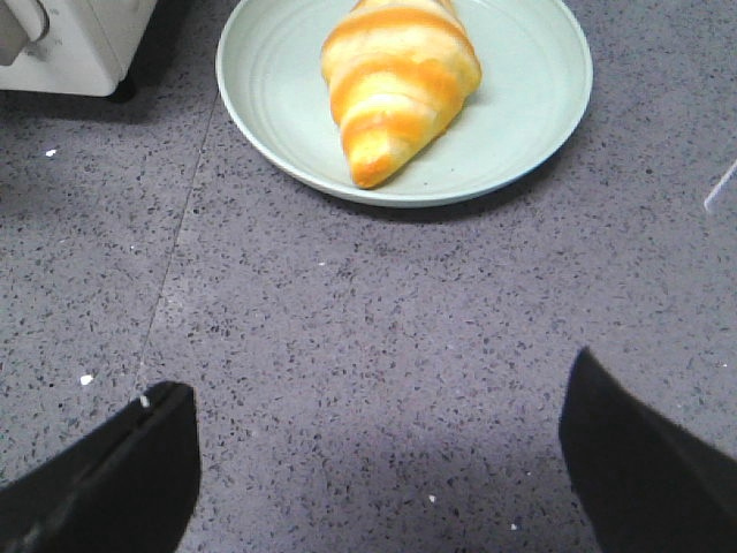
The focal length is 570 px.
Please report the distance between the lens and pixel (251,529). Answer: 0.213 meters
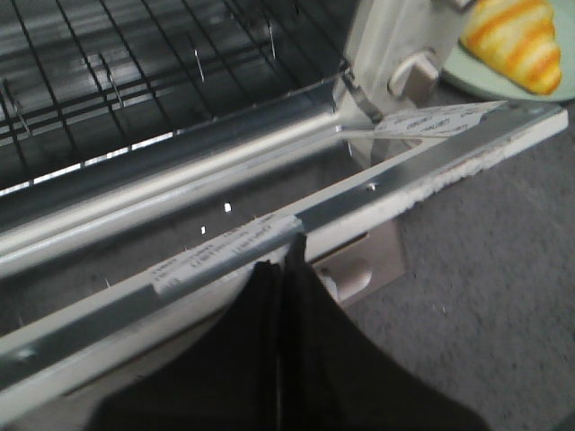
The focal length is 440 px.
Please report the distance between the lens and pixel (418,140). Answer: 0.207 meters
